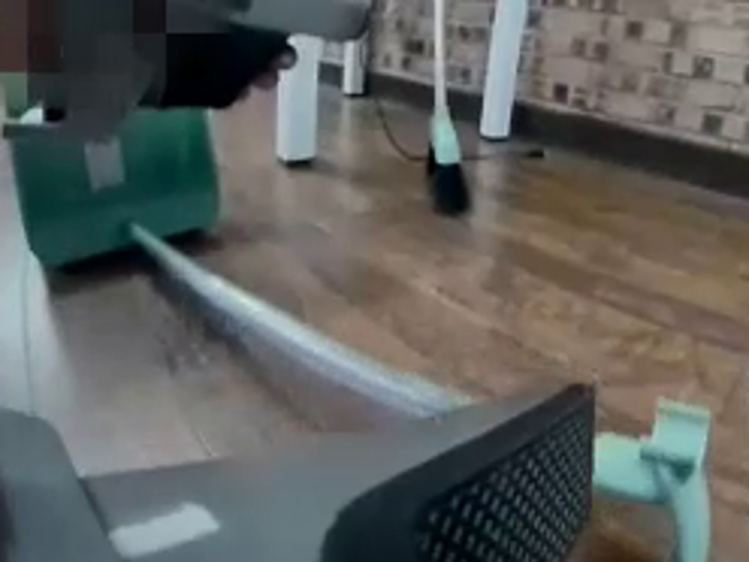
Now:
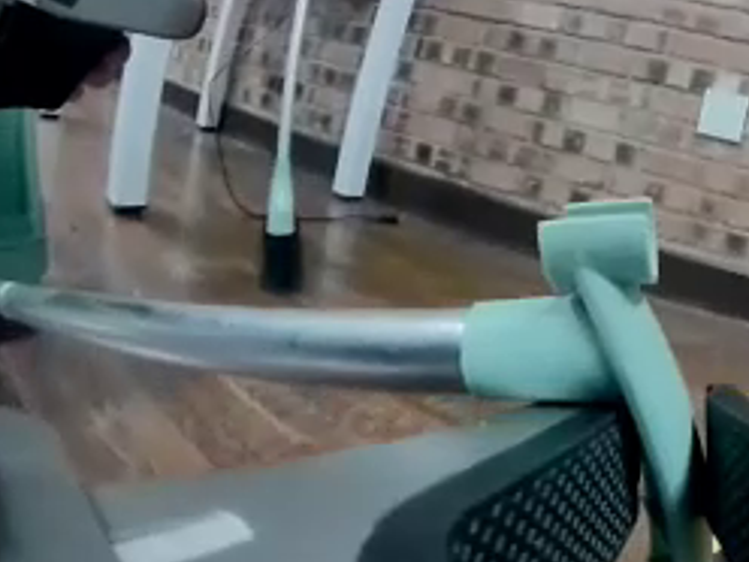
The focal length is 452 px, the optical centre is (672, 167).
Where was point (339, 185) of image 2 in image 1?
[486, 128]
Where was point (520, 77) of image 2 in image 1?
[646, 11]
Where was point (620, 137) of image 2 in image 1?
[748, 59]
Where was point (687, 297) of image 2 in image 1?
out of view
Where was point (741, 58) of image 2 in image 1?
out of view
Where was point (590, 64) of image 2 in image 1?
out of view
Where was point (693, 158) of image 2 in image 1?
out of view
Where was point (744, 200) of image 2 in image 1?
out of view
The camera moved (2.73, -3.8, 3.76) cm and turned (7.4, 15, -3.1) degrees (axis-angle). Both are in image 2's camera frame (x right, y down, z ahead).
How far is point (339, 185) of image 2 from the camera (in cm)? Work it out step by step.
Match in image 1: (486, 128)
Lens distortion: too large to triangulate
Depth by eye ≈ 89.6 cm
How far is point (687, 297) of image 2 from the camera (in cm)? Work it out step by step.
Match in image 1: out of view, so can't triangulate
Depth by eye ≈ 87.9 cm
